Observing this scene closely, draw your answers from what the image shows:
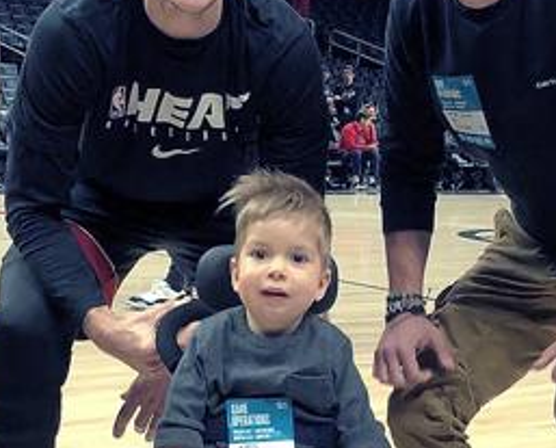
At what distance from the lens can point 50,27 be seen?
3303mm

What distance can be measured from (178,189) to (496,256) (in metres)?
0.70

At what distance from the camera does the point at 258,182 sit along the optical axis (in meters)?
2.79

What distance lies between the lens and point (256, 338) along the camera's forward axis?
2.76m

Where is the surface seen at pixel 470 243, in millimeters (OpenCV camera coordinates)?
(1578, 162, 13267)

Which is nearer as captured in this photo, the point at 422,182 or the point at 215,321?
the point at 215,321

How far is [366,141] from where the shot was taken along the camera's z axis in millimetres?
20647

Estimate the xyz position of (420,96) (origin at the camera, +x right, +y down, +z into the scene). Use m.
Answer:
(0.30, -0.26, 3.37)

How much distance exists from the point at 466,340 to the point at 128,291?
242 inches

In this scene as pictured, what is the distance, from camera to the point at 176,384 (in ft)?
8.89

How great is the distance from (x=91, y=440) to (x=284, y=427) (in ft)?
8.52

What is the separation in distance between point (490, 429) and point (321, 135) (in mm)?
2388

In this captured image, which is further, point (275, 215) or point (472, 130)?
point (472, 130)

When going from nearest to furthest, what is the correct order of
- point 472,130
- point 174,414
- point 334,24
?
point 174,414 < point 472,130 < point 334,24

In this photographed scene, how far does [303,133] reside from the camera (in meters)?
3.46

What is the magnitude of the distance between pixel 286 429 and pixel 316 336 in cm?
18

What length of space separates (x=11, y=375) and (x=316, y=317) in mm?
745

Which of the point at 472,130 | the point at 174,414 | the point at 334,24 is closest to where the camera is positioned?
the point at 174,414

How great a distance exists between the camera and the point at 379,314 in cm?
850

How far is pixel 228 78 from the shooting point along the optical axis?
3391 mm

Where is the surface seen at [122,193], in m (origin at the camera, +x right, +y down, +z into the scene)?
(-0.35, -0.07, 3.57)

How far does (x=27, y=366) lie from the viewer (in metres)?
3.25
